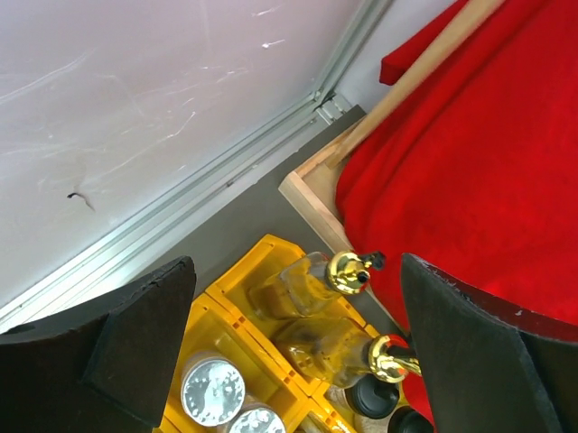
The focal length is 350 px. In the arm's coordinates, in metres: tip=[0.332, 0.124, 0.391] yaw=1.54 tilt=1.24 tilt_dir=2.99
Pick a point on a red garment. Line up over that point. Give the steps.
Red garment: at (462, 182)
Spot straight below the gripper: (207, 317)
Gap right in the image ≈ 0.210 m
Gap up in the image ≈ 0.118 m
Image right, in the arm's axes = (cos(yaw), sin(yaw)) = (cos(1.54), sin(1.54)) = (0.031, 1.000)
Image up, in the arm's axes = (-sin(yaw), cos(yaw)) = (-1.000, 0.031)
Move = gap right * image right + gap up * image up = 0.210 * (0.031, 1.000) + 0.118 * (-1.000, 0.031) = (-0.111, 0.214) m
New position = tip + move = (0.332, 0.124) + (-0.111, 0.214) = (0.221, 0.338) m
Distance to move = sqrt((-0.111)^2 + 0.214^2) = 0.241 m
Lined up already (within 0.02 m)? 0.241 >= 0.02, so no
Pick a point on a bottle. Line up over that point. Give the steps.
Bottle: at (298, 292)
Spot straight below the gripper: (207, 317)
Gap right in the image ≈ 0.067 m
Gap up in the image ≈ 0.014 m
Image right, in the arm's axes = (cos(yaw), sin(yaw)) = (cos(1.54), sin(1.54)) = (0.031, 1.000)
Image up, in the arm's axes = (-sin(yaw), cos(yaw)) = (-1.000, 0.031)
Move = gap right * image right + gap up * image up = 0.067 * (0.031, 1.000) + 0.014 * (-1.000, 0.031) = (-0.012, 0.067) m
New position = tip + move = (0.332, 0.124) + (-0.012, 0.067) = (0.320, 0.191) m
Distance to move = sqrt((-0.012)^2 + 0.067^2) = 0.068 m
Lined up already (within 0.02 m)? 0.068 >= 0.02, so no
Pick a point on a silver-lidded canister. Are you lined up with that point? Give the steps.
Silver-lidded canister: at (213, 383)
Spot straight below the gripper: (207, 317)
Gap right in the image ≈ -0.001 m
Gap up in the image ≈ -0.067 m
Image right, in the arm's axes = (cos(yaw), sin(yaw)) = (cos(1.54), sin(1.54)) = (0.031, 1.000)
Image up, in the arm's axes = (-sin(yaw), cos(yaw)) = (-1.000, 0.031)
Move = gap right * image right + gap up * image up = -0.001 * (0.031, 1.000) + (-0.067) * (-1.000, 0.031) = (0.067, -0.003) m
New position = tip + move = (0.332, 0.124) + (0.067, -0.003) = (0.399, 0.121) m
Distance to move = sqrt(0.067^2 + (-0.003)^2) = 0.067 m
Lined up (within 0.02 m)? 0.067 >= 0.02, so no
